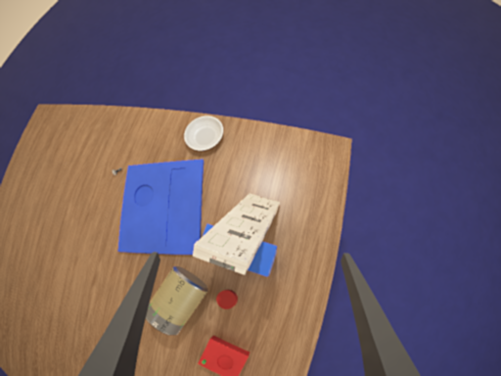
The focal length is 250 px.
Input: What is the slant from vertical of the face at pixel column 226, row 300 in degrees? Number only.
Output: 90
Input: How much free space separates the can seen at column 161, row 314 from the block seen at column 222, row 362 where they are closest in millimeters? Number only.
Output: 51
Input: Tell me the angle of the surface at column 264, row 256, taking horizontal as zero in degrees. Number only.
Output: 0
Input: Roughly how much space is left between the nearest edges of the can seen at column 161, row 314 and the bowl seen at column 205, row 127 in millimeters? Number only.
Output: 239
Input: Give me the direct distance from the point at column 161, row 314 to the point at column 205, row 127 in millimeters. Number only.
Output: 397
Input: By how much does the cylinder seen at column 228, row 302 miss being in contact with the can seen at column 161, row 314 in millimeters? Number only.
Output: 18
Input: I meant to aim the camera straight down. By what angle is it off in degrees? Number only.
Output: 20
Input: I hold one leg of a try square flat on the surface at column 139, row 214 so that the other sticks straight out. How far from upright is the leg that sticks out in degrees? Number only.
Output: 0
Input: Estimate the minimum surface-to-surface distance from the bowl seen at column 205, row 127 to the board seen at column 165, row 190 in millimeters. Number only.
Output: 19
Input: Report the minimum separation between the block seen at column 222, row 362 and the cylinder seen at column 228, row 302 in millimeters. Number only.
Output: 61
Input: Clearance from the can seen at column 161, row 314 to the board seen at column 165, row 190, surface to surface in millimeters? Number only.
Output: 29
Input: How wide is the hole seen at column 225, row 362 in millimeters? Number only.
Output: 29
